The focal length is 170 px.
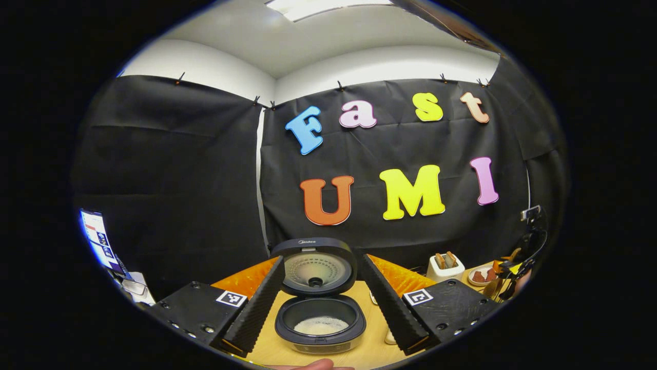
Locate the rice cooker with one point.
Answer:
(319, 321)

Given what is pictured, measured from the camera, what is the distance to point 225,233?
753mm

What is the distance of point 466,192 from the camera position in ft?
1.977

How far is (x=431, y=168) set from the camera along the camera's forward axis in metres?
0.701

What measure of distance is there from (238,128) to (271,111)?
35.2cm

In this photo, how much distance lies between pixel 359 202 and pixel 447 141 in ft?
2.044

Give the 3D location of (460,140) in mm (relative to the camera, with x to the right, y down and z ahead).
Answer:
(717, -282, 641)

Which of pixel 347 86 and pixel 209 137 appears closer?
pixel 209 137

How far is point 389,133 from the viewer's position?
81.3 centimetres

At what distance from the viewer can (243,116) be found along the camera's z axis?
91.6cm

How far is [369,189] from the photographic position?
2.703 ft

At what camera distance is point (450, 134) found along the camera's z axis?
669 mm

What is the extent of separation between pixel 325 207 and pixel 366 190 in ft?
0.831

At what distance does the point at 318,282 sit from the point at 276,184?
30.90 inches

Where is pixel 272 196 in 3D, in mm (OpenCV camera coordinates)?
(-362, 79, 1023)

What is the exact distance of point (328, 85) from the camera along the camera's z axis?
1.295m

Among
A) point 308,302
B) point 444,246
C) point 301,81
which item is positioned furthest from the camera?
point 301,81
